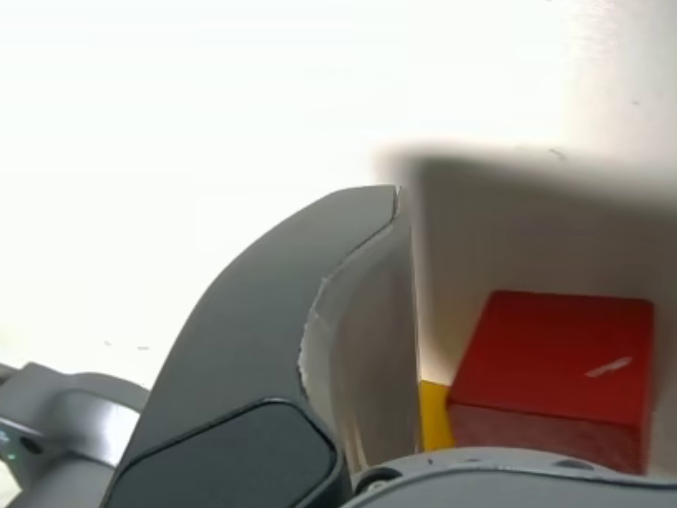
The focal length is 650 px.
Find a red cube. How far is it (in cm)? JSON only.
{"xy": [553, 367], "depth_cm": 14.1}
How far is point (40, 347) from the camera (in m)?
0.276
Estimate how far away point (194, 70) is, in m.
0.164
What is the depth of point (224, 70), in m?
0.161
